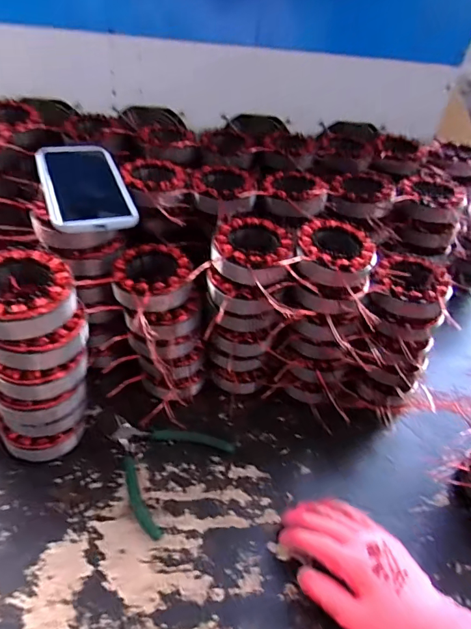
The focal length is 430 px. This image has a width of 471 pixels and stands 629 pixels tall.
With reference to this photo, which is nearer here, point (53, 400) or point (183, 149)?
point (53, 400)

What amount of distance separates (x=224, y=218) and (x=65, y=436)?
30.9 centimetres

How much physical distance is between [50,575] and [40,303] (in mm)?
258

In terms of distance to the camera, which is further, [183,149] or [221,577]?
[183,149]

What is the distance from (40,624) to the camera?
1.216 feet

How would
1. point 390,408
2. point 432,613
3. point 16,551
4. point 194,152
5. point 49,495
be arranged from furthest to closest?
point 194,152 → point 390,408 → point 49,495 → point 16,551 → point 432,613

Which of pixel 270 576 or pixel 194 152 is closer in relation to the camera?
pixel 270 576

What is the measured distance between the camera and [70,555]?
1.360 feet

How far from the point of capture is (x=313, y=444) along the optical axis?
53.0cm

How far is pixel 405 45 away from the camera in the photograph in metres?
0.64

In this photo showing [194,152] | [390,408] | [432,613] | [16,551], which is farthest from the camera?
[194,152]

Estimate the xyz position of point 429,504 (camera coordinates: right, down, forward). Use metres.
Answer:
(0.222, 0.218, 0.490)

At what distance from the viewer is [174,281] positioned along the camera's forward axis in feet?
1.47

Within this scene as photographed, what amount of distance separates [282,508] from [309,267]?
0.27m

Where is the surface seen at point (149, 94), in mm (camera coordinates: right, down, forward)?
(-134, -343, 667)

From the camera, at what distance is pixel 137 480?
470mm

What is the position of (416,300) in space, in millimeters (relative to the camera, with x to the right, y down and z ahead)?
(200, -15, 473)

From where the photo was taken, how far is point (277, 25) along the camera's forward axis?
2.036 ft

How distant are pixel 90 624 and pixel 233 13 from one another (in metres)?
0.75

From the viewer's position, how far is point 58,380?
413 millimetres

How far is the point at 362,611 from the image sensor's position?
14.28 inches

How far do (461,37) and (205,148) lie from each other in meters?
0.41

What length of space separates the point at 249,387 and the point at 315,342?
4.37 inches
